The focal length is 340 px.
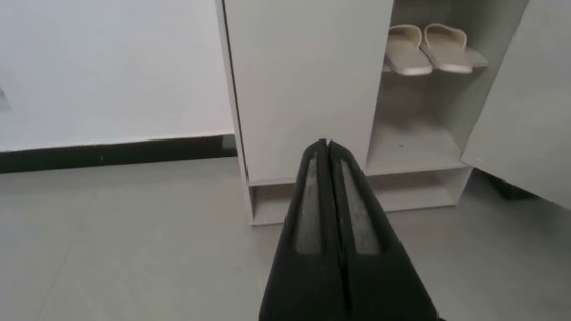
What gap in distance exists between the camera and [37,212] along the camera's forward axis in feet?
2.707

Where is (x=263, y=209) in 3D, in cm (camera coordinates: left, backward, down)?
(4.9, -77.7, 11.3)

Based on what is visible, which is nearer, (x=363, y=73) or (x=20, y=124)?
(x=363, y=73)

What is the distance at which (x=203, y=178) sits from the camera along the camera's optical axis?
88.8cm

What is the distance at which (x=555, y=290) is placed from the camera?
2.125 feet

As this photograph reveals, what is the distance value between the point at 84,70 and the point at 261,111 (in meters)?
0.475

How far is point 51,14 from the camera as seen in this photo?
69.6cm

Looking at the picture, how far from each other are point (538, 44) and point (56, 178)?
1098 mm

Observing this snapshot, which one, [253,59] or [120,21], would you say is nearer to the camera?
[253,59]

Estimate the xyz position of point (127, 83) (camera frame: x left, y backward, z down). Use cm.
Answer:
(36.4, -80.0, -17.9)

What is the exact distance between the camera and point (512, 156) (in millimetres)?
635

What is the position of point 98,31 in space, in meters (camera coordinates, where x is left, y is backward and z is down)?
(0.389, -0.721, -0.270)

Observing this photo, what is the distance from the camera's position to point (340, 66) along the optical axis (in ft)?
1.721

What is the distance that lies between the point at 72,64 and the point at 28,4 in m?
0.126

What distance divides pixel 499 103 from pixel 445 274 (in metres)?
0.356

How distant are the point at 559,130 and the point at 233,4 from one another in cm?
57.5

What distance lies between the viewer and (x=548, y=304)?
2.065 ft

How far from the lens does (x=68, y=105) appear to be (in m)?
0.821

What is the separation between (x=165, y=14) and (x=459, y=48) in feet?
1.949

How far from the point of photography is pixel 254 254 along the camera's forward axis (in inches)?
28.38

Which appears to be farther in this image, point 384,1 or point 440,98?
point 440,98
